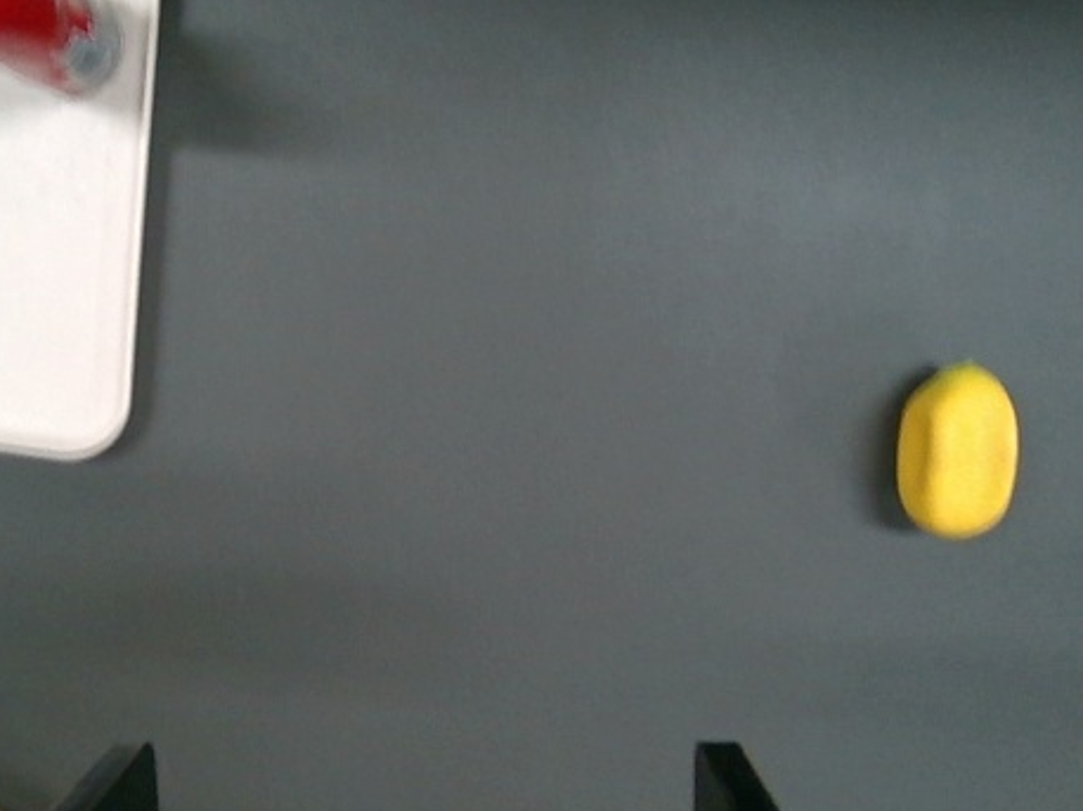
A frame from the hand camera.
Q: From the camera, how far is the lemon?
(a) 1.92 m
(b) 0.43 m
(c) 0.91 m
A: b
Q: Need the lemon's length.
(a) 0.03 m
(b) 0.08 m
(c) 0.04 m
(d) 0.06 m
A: b
